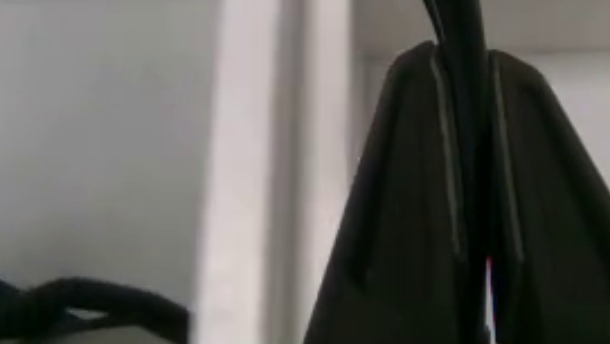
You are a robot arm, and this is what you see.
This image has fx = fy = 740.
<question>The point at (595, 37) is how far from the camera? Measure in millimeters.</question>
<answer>Looks like 365 mm.</answer>
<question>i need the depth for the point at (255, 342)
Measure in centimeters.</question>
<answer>Around 20.8 cm.</answer>
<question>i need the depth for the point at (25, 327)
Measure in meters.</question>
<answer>Estimated at 0.545 m.</answer>
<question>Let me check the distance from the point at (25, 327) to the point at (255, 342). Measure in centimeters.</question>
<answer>~38.4 cm</answer>
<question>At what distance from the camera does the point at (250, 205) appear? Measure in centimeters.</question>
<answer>Its depth is about 22.1 cm.</answer>
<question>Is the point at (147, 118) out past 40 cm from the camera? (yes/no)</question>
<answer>Yes.</answer>
